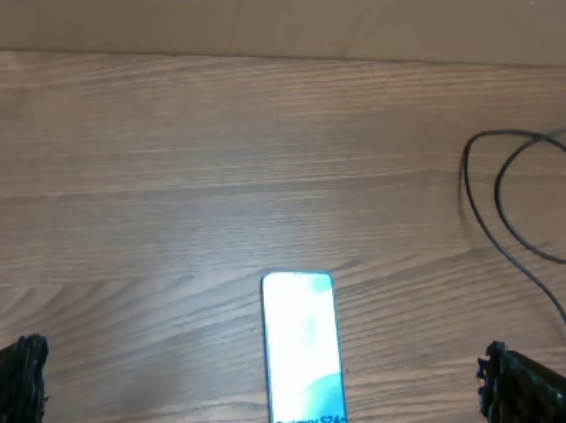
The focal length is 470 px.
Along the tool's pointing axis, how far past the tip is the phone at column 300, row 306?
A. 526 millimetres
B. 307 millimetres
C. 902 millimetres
B
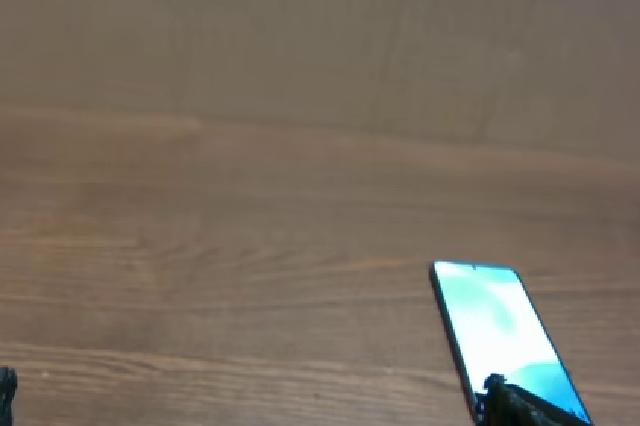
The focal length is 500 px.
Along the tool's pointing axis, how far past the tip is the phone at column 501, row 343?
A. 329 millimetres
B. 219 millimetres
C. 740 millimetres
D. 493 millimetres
B
